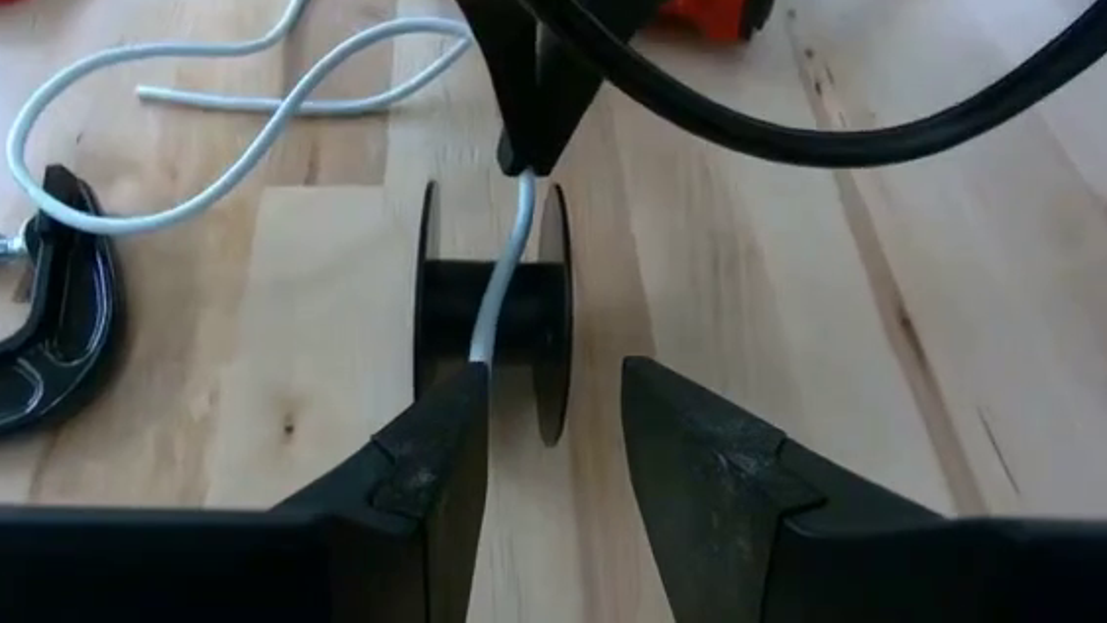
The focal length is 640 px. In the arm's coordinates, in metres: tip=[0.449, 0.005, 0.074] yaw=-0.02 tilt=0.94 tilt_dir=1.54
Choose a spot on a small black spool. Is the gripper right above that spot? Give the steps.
Small black spool: pixel (531, 317)
Spot straight below the gripper: (523, 502)
Error right in the image ~ 0.000 m
Error up in the image ~ 0.034 m
Image right, in the arm's axes = (cos(yaw), sin(yaw)) = (cos(-0.02), sin(-0.02)) = (1.000, -0.020)
Image up, in the arm's axes = (-sin(yaw), cos(yaw)) = (0.020, 1.000)
Move = error right * image right + error up * image up = 0.000 * (1.000, -0.020) + 0.034 * (0.020, 1.000) = (0.001, 0.034) m
New position = tip + move = (0.449, 0.005) + (0.001, 0.034) = (0.450, 0.039) m
Length of the move = sqrt(0.001**2 + 0.034**2) = 0.034 m
Lined up (within 0.02 m)? 0.034 >= 0.02, so no
